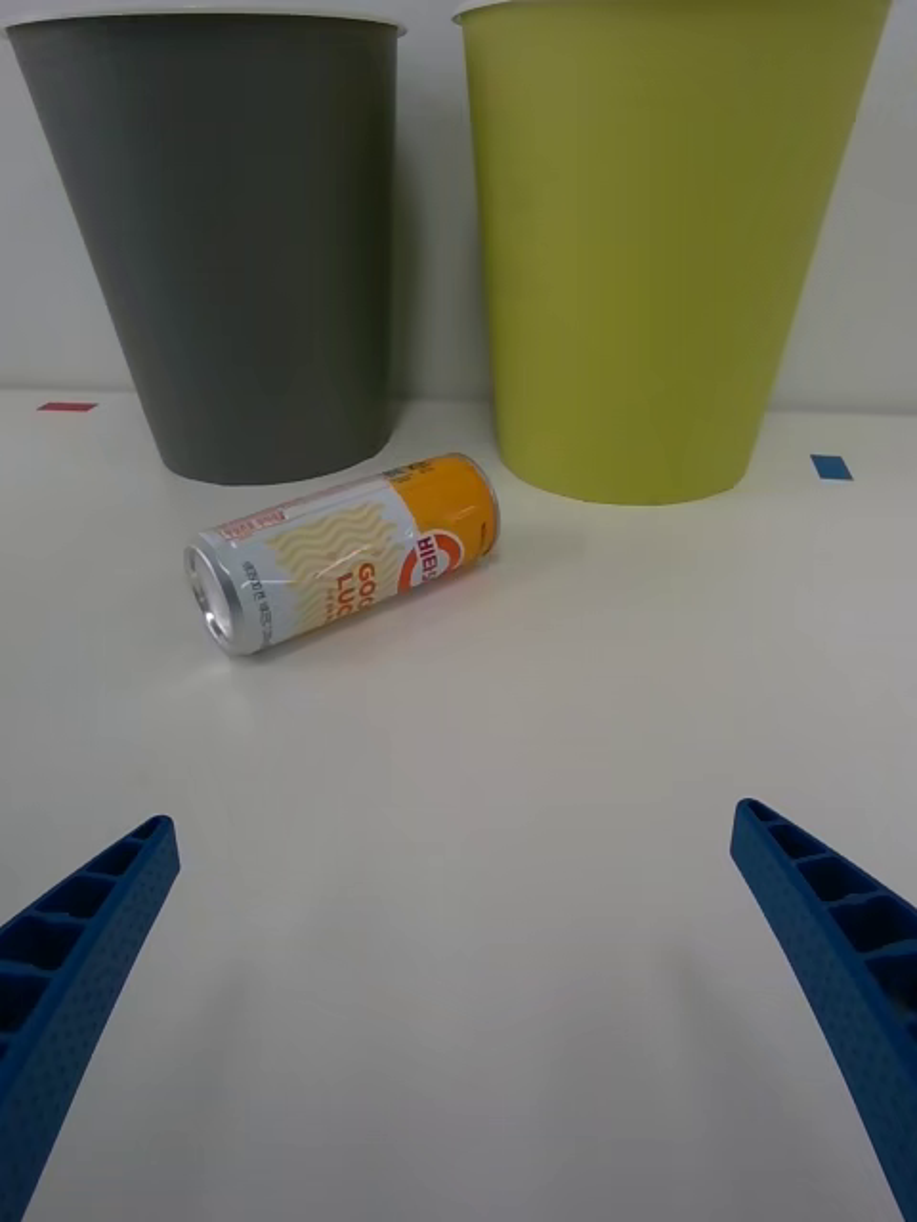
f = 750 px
Question: Which side should I shove the can at [276, 575] from, left or right, so it slides out of the frame across the more distant side edge?
Answer: left

Question: After exchanging the two side halves of this picture, would the left half contain the part of the gray bin at [237, 218]?
Answer: no

